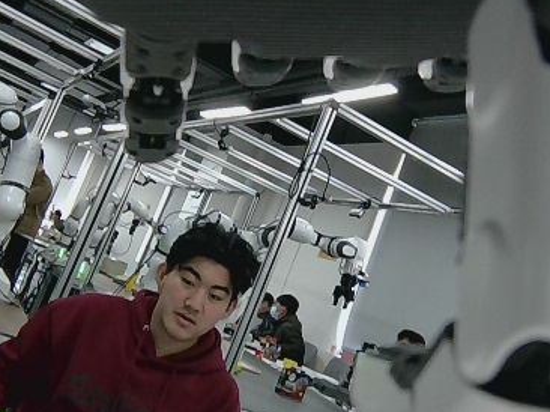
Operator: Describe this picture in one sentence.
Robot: A young man with dark hair leans into view in a lab full of metal frames and white robot arms, with other people in the background.
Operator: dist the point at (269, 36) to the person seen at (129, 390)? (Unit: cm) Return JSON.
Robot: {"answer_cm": 145.3}
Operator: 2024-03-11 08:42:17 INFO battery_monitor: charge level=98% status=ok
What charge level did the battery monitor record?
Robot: 98%
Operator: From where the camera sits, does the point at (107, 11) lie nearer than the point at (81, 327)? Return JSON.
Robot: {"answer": true}
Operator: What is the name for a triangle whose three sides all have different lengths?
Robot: A scalene triangle
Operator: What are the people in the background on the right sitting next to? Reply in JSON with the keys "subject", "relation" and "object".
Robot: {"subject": "people in the background", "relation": "next to", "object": "table"}
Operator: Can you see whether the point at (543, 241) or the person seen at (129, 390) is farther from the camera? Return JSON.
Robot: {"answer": "person seen at (129, 390)"}
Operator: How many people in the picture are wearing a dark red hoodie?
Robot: Just one
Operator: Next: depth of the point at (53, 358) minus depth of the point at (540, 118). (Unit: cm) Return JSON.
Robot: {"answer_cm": 138.1}
